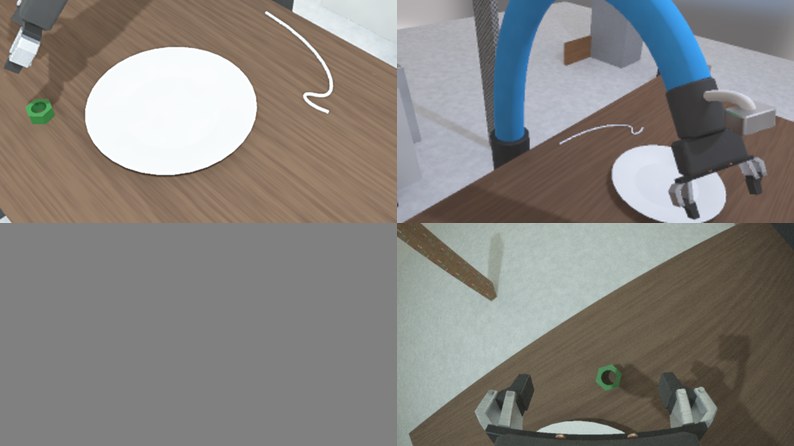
Q1. Give me the depth of the nut located at (600, 378). In inches, please. Format: JSON
A1. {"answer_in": 9.6}

Q2. Is the point at (718, 236) nearer than 20 inches to the camera or not? Format: JSON
A2. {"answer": true}

Q3. Determine the distance from the nut located at (600, 378) to the point at (489, 295). In inches, please. Format: JSON
A3. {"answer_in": 60.4}

Q4. From where this photo was taken, how far away is the point at (766, 406)? In inches, please. Format: JSON
A4. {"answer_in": 8.0}

Q5. Compute the depth difference, the point at (470, 299) minus the point at (659, 428). In inches, please. Format: JSON
A5. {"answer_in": 51.1}

Q6. For this image, determine the depth of the point at (489, 295). In inches, please. Format: JSON
A6. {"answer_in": 54.8}

Q7. Can you estimate how far the point at (470, 299) is from the point at (766, 406)? In inches, please. Format: JSON
A7. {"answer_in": 82.9}

Q8. Next: depth of the point at (570, 251) minus depth of the point at (607, 355). In inches, please. Format: JSON
A8. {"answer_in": 47.2}

